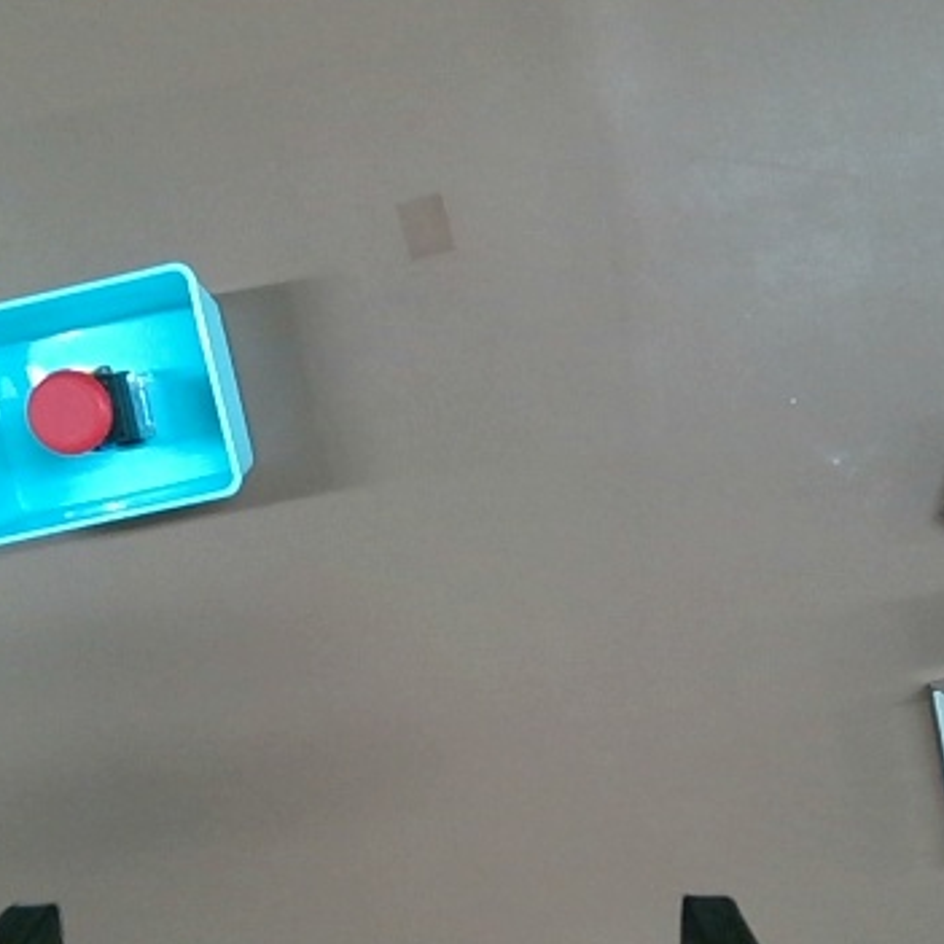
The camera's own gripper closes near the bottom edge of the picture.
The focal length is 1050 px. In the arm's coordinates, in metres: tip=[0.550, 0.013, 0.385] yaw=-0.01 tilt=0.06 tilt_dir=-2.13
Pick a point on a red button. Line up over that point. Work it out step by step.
Red button: at (68, 412)
Going straight down, the gripper lands at: (446, 547)
Offset right in the picture ≈ -0.168 m
Offset up in the picture ≈ 0.076 m
Picture right, in the arm's axes = (cos(yaw), sin(yaw)) = (cos(-0.01), sin(-0.01)) = (1.000, -0.010)
Picture up, in the arm's axes = (-sin(yaw), cos(yaw)) = (0.010, 1.000)
Move = offset right * picture right + offset up * picture up = -0.168 * (1.000, -0.010) + 0.076 * (0.010, 1.000) = (-0.167, 0.078) m
Target = tip + move = (0.550, 0.013) + (-0.167, 0.078) = (0.383, 0.091) m
Length of the move = sqrt((-0.167)^2 + 0.078^2) = 0.184 m
Already lined up (within 0.02 m)? 0.184 >= 0.02, so no
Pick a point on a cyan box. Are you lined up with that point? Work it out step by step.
Cyan box: at (221, 399)
Going straight down, the gripper lands at: (446, 547)
Offset right in the picture ≈ -0.101 m
Offset up in the picture ≈ 0.081 m
Picture right, in the arm's axes = (cos(yaw), sin(yaw)) = (cos(-0.01), sin(-0.01)) = (1.000, -0.010)
Picture up, in the arm's axes = (-sin(yaw), cos(yaw)) = (0.010, 1.000)
Move = offset right * picture right + offset up * picture up = -0.101 * (1.000, -0.010) + 0.081 * (0.010, 1.000) = (-0.100, 0.082) m
Target = tip + move = (0.550, 0.013) + (-0.100, 0.082) = (0.450, 0.095) m
Length of the move = sqrt((-0.100)^2 + 0.082^2) = 0.129 m
Lined up (within 0.02 m)? 0.129 >= 0.02, so no
